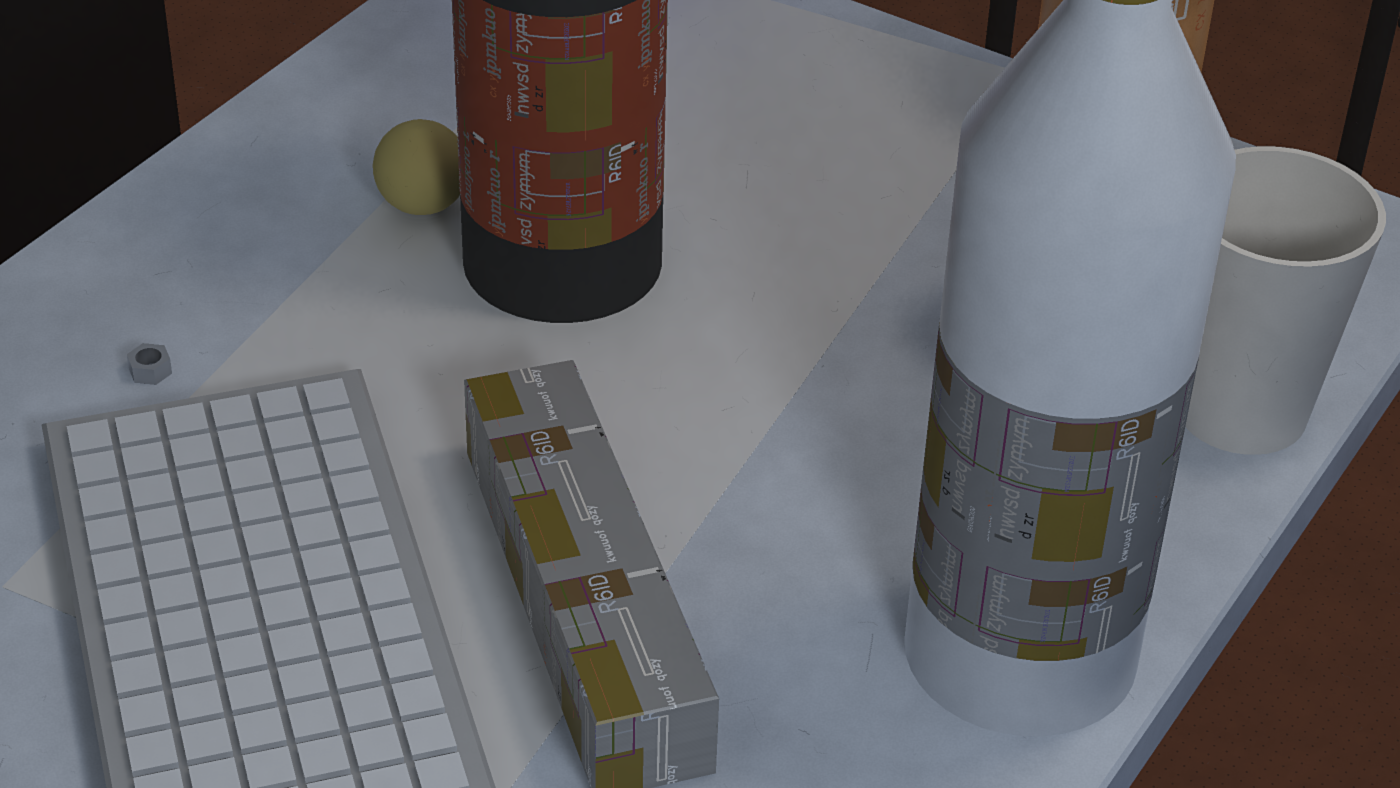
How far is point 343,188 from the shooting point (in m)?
1.20

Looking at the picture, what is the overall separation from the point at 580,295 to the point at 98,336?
20.5 cm

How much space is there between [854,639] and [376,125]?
0.39 m

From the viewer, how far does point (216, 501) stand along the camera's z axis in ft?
3.35

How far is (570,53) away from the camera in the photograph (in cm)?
104.5

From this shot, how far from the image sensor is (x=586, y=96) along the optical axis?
3.477ft

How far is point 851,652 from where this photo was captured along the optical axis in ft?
3.26

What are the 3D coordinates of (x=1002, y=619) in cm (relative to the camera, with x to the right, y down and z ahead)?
(10.6, 7.9, 92.8)

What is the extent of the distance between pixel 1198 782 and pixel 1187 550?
3.782 feet

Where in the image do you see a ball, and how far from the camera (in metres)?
(418, 167), 1.160 metres

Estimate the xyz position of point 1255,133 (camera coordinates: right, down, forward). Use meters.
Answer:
(0.596, -0.280, 2.836)

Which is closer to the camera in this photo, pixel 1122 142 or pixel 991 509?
pixel 1122 142

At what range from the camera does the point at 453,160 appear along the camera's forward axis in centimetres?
116.7

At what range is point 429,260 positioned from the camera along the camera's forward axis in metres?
1.17

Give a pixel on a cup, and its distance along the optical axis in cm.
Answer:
(1278, 301), 101.9 cm

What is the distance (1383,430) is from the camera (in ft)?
8.13

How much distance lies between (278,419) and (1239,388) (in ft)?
1.26

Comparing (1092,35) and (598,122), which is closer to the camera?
(1092,35)

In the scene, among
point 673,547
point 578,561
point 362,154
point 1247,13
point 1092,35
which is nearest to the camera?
point 1092,35
